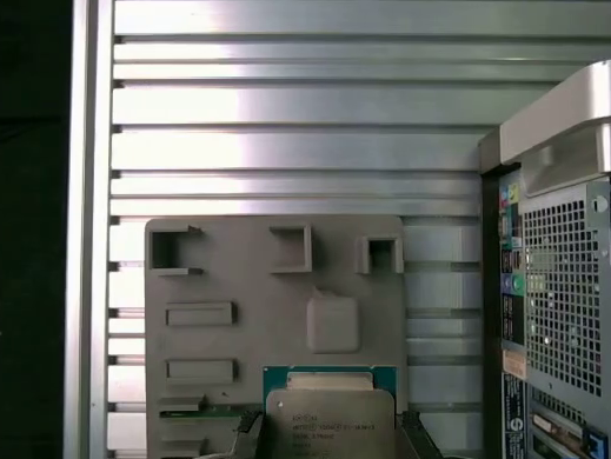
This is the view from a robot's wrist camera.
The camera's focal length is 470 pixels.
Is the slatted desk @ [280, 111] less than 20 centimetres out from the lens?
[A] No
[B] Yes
[A] No
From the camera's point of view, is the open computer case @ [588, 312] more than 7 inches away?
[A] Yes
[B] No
[A] Yes
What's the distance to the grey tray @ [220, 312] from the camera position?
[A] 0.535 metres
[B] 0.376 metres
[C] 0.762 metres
[B] 0.376 metres
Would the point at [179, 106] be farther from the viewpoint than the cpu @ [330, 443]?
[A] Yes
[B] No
[A] Yes
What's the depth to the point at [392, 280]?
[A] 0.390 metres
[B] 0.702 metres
[A] 0.390 metres
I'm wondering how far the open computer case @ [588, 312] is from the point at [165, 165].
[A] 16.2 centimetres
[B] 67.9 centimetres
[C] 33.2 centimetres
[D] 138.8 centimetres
[C] 33.2 centimetres
